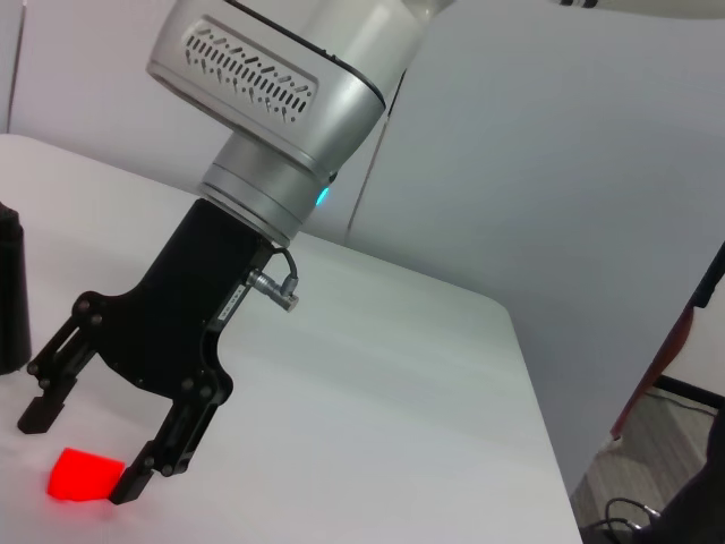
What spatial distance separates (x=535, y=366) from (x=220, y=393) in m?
0.599

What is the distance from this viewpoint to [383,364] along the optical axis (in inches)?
22.15

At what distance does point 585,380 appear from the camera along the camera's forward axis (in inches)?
32.93

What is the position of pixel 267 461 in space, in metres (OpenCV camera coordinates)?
(-0.052, 0.110, 0.413)

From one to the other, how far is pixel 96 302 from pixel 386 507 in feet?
0.693

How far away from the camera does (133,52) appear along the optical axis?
0.709m

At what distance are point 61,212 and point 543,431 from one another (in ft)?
1.473

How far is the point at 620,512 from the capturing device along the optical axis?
71.64 inches

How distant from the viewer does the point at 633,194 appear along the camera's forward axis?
0.741 meters

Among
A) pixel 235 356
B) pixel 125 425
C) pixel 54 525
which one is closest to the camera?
pixel 54 525

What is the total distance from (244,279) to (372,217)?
0.480 metres

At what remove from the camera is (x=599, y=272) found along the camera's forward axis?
779mm

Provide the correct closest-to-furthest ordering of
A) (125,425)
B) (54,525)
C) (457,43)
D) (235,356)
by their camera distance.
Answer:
(54,525), (125,425), (235,356), (457,43)

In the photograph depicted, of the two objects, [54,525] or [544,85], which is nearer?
[54,525]

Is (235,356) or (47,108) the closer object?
(235,356)

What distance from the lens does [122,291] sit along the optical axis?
525 millimetres

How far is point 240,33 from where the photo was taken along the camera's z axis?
0.283 metres

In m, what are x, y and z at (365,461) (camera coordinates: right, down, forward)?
(0.007, 0.119, 0.444)

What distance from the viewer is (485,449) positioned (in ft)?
1.659

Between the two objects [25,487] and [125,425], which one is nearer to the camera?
[25,487]

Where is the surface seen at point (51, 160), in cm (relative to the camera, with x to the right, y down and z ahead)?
(-30.6, -11.8, 70.2)

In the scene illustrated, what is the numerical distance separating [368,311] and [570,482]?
44.5 centimetres
